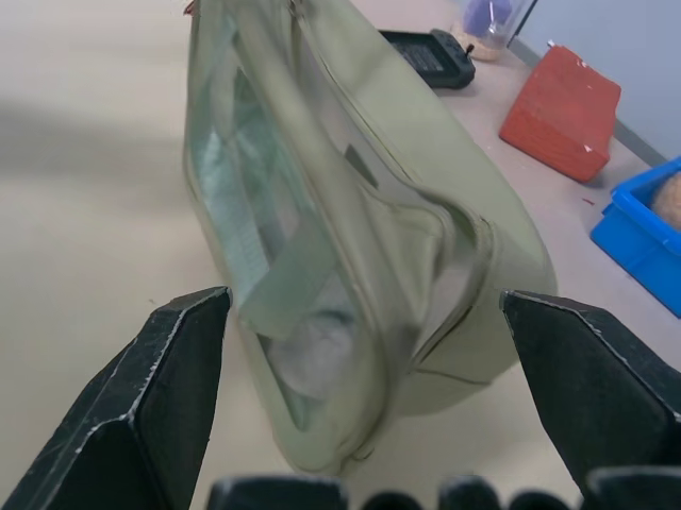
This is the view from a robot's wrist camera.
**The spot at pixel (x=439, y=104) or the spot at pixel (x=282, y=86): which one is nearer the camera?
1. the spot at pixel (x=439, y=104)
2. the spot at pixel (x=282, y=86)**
2. the spot at pixel (x=282, y=86)

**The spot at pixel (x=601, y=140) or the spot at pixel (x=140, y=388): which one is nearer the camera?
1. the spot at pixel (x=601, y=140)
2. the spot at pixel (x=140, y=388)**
2. the spot at pixel (x=140, y=388)

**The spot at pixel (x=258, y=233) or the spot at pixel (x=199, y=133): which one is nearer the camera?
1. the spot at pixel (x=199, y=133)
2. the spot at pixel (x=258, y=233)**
2. the spot at pixel (x=258, y=233)

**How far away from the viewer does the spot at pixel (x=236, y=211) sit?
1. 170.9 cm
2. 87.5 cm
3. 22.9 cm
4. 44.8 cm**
3. 22.9 cm

